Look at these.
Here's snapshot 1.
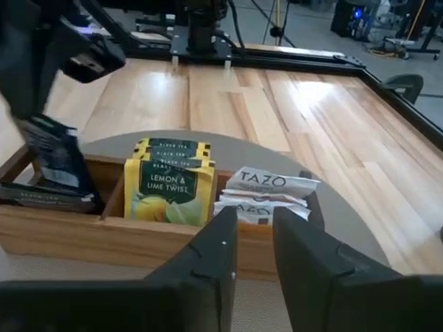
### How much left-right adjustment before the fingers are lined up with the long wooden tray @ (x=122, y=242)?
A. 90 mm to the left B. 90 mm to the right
A

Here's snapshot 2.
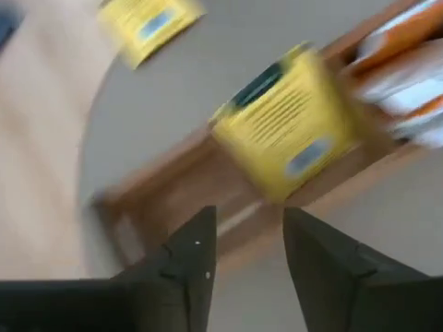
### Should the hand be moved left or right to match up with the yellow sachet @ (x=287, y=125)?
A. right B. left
A

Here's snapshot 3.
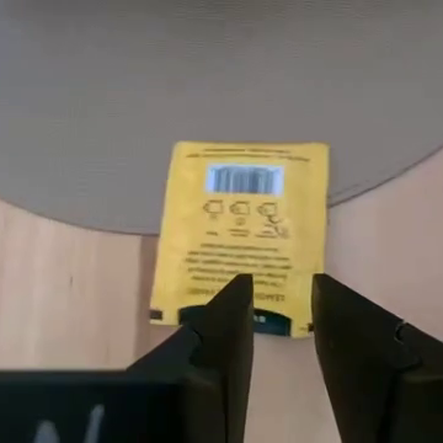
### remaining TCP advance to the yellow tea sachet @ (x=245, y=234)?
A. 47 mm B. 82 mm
A

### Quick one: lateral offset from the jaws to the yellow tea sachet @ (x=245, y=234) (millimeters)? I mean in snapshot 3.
11 mm to the left

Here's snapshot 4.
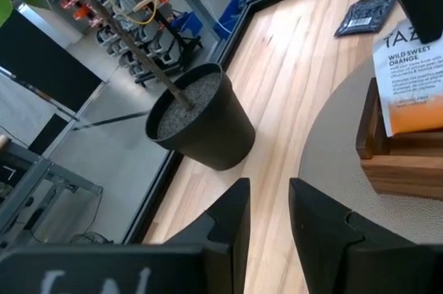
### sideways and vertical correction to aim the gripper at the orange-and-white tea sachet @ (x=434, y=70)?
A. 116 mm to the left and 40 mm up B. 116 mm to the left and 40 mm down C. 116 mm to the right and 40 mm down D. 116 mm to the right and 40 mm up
D

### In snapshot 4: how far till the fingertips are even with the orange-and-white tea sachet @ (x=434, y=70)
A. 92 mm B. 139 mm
A

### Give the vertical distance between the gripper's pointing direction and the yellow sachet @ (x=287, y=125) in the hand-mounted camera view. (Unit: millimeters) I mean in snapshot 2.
17 mm up

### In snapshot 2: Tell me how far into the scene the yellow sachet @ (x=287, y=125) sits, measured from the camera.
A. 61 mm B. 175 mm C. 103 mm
B

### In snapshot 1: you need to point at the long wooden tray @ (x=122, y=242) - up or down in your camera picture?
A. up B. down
B

